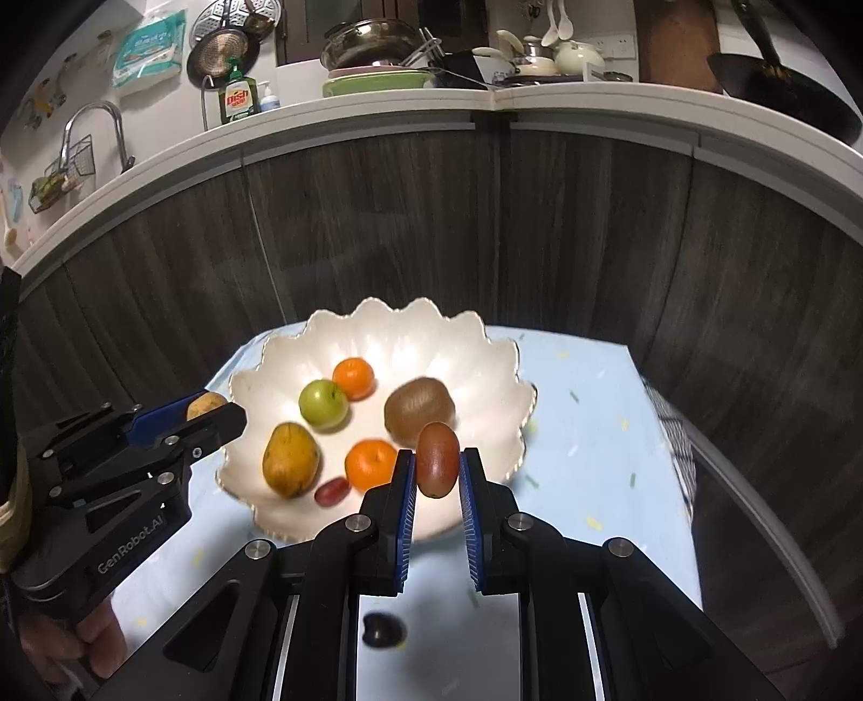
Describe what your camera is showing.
In a kitchen, a gripper holds a small reddish-brown oval fruit over a scalloped white bowl of assorted fruit on a light blue tabletop, with another gripper at the left.
Could you tell me the width of the green fruit at (322, 405)?
45 millimeters, roughly.
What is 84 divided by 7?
12
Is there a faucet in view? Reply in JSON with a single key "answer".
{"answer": "yes"}
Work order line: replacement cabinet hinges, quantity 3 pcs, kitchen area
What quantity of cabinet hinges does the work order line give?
3 pcs
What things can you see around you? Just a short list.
Fruit, scalloped bowl, table, grippers, cabinets, faucet, pans, dish soap
